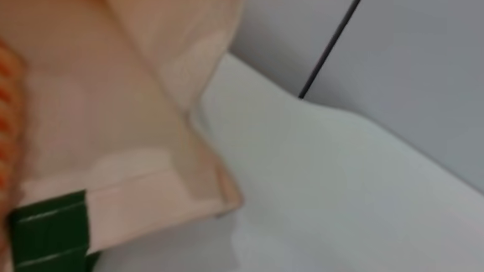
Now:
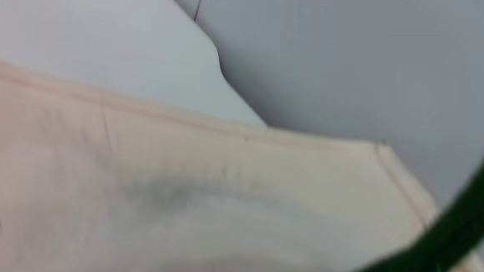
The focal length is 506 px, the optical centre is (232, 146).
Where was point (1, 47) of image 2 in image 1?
out of view
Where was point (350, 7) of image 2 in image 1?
out of view
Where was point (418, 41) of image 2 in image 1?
out of view
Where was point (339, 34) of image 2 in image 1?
out of view
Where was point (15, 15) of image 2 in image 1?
out of view
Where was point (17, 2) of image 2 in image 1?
out of view
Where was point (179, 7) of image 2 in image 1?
out of view
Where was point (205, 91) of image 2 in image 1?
out of view
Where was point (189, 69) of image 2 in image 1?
out of view
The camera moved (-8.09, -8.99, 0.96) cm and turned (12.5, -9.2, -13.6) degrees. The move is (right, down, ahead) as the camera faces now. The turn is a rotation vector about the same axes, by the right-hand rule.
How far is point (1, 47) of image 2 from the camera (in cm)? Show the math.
Match in image 1: out of view, so can't triangulate
Estimated depth ~ 40.9 cm
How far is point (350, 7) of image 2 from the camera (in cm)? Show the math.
Match in image 1: out of view, so can't triangulate
Estimated depth ~ 40.2 cm
